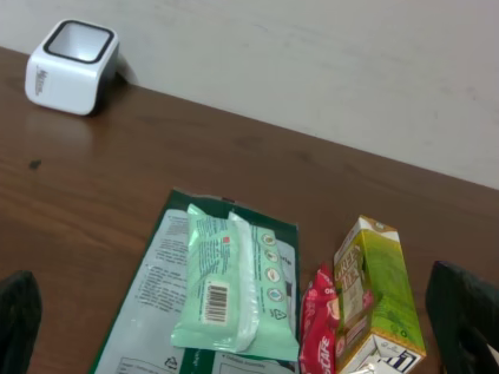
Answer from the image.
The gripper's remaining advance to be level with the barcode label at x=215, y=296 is 12.7 centimeters.
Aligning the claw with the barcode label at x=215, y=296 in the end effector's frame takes 0.9 centimeters left and 12.2 centimeters down.
